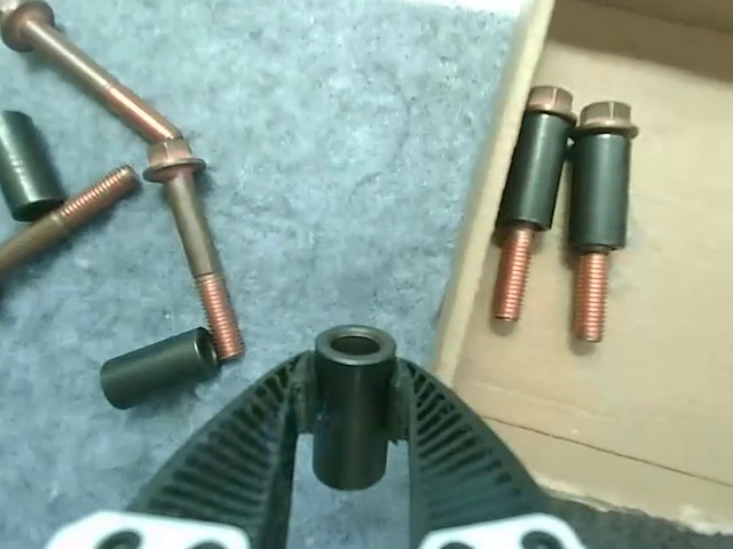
Prompt: To pick up the dark sleeve, how wide is it across in centimeters? Reply in plain English.
Response: Side to side, the width of the dark sleeve is about 2 cm.

Prompt: How long would the dark sleeve be if I held it up to a ruler in centimeters? Reply in plain English.
Response: The physical length of the dark sleeve comes to roughly 4 cm.

Prompt: Depth estimate for the dark sleeve, please. (in centimeters) Reply in plain English.
Response: The distance from the camera to the dark sleeve is 11 cm.

